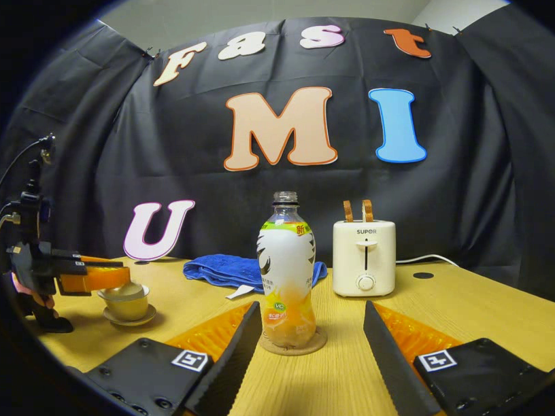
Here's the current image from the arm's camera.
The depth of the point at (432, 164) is 547 millimeters.
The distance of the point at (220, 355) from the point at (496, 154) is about 894 millimeters.
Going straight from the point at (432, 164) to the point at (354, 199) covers 293 millimeters.
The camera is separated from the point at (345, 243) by 403 millimeters.
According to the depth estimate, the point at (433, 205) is 551 millimeters from the camera.
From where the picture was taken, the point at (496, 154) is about 433 millimeters away.
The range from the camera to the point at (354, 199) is 630 millimeters.
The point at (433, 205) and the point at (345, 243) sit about 390 millimeters from each other.
